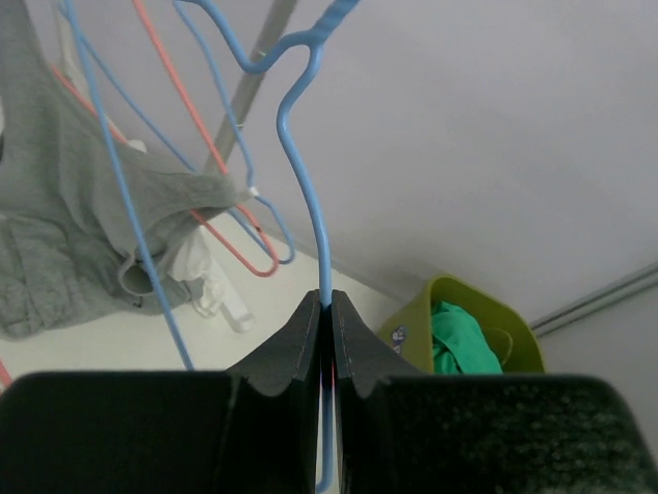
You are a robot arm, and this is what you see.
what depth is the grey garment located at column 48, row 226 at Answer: 525 millimetres
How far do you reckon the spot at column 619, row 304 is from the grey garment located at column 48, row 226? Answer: 979 millimetres
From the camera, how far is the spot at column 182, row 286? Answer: 570 millimetres
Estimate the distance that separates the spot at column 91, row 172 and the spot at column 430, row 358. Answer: 472 millimetres
